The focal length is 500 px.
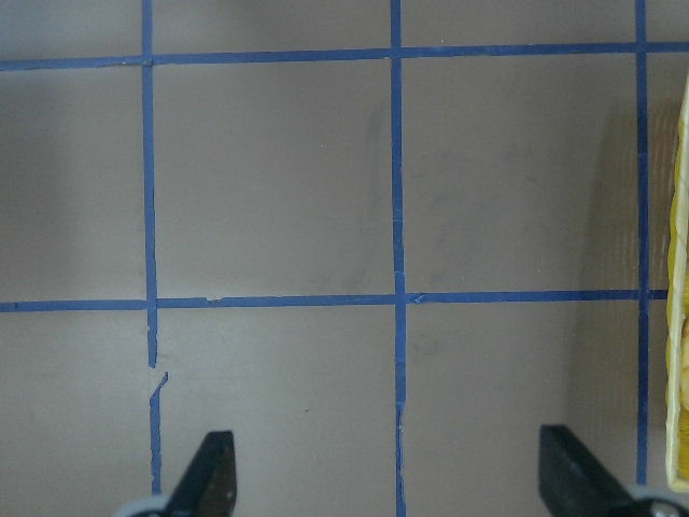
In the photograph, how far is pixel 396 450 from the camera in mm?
489

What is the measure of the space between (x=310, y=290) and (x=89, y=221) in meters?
0.23

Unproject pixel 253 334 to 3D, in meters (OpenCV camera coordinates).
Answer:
(-0.090, 0.072, 0.487)

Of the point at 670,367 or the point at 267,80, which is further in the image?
the point at 267,80

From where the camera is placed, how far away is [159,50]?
0.48 metres

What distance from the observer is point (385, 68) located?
18.77 inches

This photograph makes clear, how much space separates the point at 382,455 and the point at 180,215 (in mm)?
305

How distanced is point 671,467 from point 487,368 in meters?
0.17

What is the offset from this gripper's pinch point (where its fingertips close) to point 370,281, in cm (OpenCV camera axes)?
(1.2, -3.7, 32.4)

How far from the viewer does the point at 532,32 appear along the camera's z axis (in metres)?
0.47

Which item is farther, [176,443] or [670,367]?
[176,443]

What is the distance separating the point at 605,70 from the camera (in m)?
0.47

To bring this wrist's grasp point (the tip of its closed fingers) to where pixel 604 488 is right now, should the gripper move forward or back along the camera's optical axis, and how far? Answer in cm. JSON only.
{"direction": "back", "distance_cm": 4.9}

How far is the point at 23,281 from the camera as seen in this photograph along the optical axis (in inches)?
19.20

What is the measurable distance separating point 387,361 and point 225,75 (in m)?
0.32

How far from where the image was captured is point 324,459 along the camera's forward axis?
1.609 ft

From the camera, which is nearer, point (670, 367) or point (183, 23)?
point (670, 367)

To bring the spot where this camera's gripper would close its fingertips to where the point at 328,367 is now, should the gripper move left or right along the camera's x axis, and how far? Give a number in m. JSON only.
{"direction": "left", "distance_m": 0.029}

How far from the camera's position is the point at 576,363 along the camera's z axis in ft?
1.59

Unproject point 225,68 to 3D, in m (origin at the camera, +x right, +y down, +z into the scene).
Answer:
(-0.115, -0.184, 0.479)

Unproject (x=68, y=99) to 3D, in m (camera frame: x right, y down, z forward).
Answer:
(-0.268, -0.155, 0.481)

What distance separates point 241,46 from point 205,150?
4.12 inches

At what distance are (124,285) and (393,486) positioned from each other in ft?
1.08

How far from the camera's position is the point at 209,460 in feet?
0.41

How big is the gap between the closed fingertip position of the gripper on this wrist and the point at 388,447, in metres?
0.35
